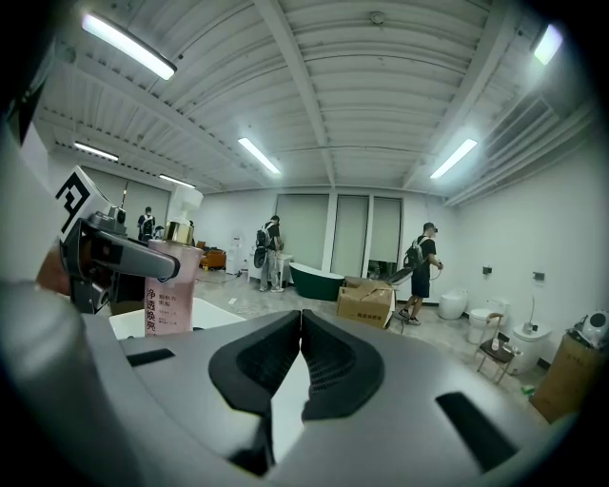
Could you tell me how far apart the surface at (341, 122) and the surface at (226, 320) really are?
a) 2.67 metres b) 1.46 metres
a
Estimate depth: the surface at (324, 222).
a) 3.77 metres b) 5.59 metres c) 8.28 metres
a
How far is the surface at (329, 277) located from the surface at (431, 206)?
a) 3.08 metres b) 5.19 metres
a
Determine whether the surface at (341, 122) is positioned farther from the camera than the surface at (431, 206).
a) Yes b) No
b
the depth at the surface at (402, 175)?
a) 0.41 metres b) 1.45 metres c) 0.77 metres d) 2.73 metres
d
